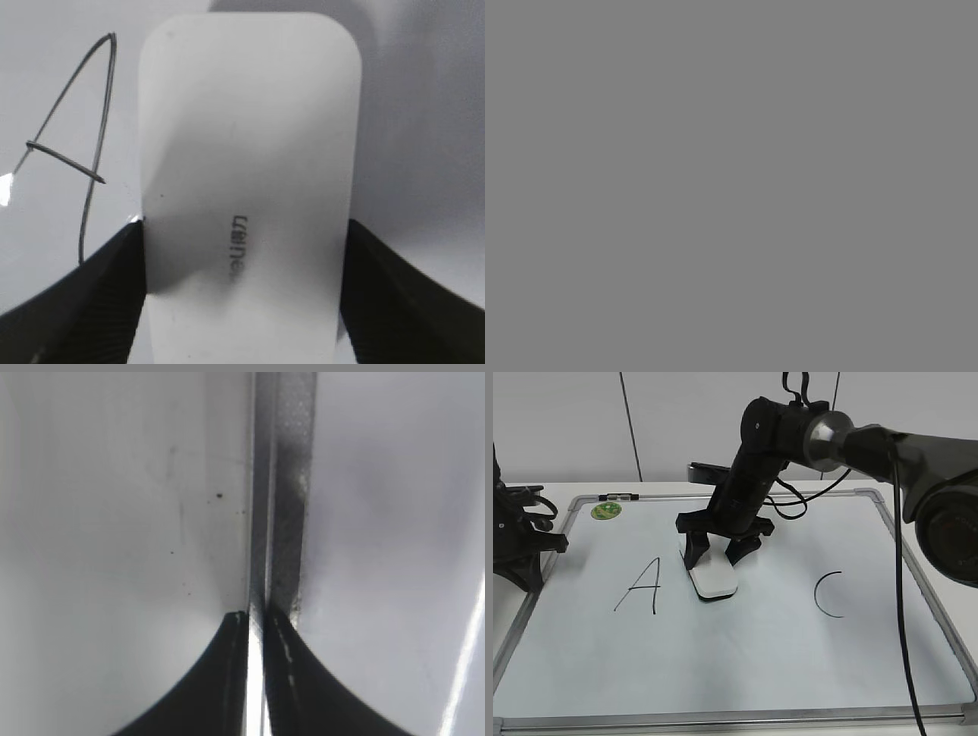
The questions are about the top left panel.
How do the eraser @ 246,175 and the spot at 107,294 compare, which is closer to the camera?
The nearer one is the spot at 107,294.
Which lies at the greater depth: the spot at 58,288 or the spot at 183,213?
The spot at 183,213, it's more distant.
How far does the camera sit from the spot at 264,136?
Depth: 4.0 inches.
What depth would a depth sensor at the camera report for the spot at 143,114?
4.1 inches.
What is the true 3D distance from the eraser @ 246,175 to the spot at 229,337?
Straight line: 2.1 inches.
